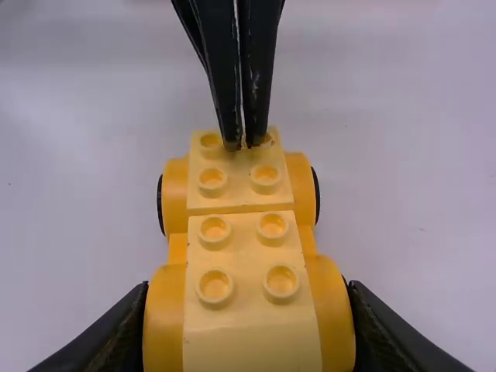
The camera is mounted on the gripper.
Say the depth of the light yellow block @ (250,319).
roughly 7.6 cm
